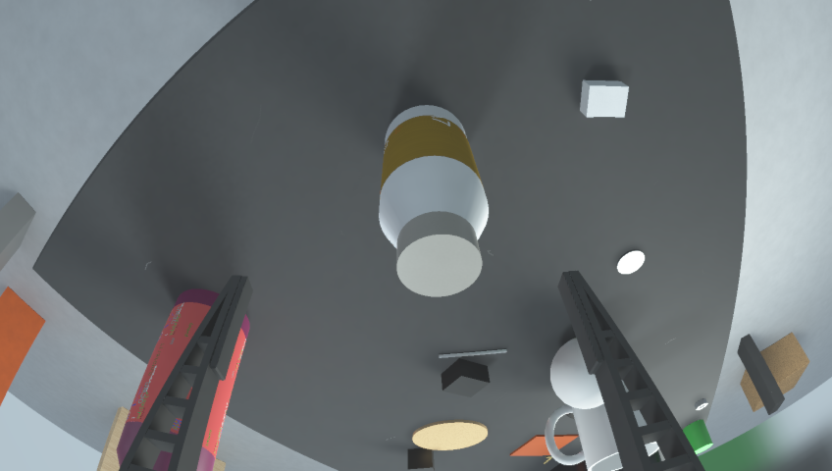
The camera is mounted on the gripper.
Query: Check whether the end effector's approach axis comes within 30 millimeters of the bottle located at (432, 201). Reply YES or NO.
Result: YES.
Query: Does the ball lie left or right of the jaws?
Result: Right.
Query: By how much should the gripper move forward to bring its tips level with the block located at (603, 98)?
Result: About 101 millimeters.
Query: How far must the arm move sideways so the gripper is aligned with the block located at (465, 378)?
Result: Right: 50 millimeters.
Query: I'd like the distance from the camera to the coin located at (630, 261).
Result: About 276 millimeters.
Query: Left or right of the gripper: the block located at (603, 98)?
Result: Right.
